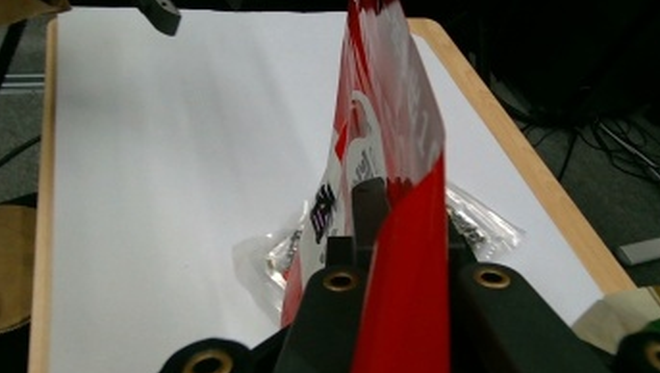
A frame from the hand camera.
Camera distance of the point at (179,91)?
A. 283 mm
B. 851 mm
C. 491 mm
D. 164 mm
C
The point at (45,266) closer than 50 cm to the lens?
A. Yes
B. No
A
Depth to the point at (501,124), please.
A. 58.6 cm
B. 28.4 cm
A
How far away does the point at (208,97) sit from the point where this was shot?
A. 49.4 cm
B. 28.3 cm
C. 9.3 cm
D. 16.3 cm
A
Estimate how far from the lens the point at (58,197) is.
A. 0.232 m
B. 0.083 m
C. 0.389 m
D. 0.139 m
C
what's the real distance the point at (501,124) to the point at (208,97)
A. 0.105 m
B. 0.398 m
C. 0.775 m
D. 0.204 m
B
